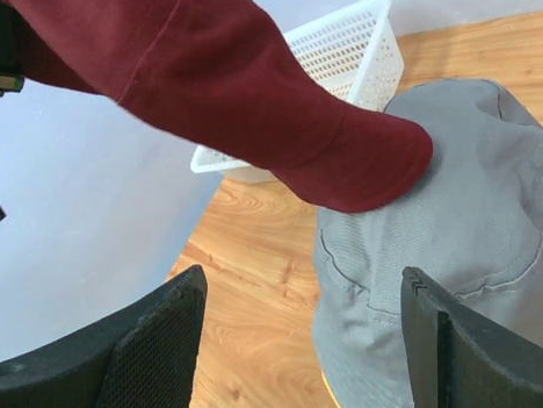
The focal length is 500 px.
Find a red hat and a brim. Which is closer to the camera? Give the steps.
Red hat: at (143, 30), depth ≈ 17.9 cm
Brim: at (371, 163), depth ≈ 22.6 cm
Compare the depths: 17.9 < 22.6
Closer: red hat
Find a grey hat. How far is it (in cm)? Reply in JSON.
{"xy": [505, 222], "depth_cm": 22.4}
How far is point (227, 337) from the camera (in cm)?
70.9
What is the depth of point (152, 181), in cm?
91.5
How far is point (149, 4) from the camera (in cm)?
18.0
